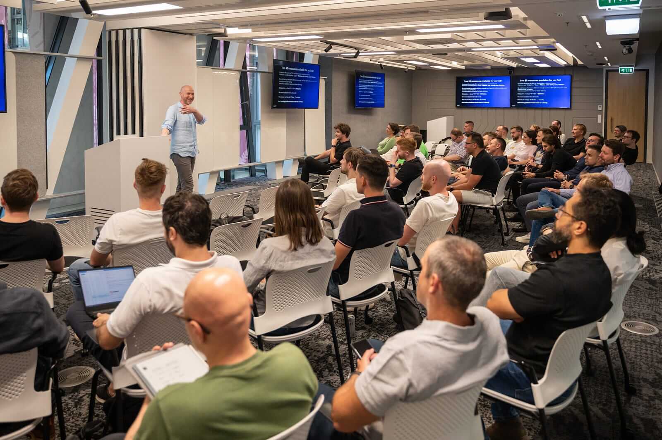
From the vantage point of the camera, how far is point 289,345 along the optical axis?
1.63 metres

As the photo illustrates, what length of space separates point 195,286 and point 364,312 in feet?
10.5

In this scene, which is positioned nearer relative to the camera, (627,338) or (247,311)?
(247,311)

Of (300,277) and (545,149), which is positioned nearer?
(300,277)

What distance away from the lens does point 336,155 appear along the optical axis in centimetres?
947

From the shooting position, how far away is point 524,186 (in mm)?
8359

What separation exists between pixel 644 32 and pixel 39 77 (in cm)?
1079

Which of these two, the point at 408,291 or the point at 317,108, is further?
the point at 317,108

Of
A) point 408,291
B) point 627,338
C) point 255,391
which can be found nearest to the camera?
point 255,391

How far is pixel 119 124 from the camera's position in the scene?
891cm

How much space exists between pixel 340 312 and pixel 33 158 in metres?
4.85

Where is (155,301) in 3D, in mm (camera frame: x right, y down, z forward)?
(-687, 321, 2234)

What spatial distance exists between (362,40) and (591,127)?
10.8 m

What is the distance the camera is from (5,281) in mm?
3178

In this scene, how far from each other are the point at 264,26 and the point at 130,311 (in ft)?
24.0

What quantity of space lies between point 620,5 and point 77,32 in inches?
278

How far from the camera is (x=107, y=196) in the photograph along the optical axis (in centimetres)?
674

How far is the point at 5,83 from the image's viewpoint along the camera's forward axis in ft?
21.2

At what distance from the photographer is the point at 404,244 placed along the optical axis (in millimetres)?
4234

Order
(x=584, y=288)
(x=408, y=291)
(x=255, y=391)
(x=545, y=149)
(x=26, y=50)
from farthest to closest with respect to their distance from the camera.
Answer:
(x=545, y=149) → (x=26, y=50) → (x=408, y=291) → (x=584, y=288) → (x=255, y=391)

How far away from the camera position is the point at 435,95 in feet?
67.8

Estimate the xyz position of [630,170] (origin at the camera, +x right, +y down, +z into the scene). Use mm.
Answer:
(8041, -1323, 15305)

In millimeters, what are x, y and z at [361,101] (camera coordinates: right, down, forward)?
(911, -3569, 17062)
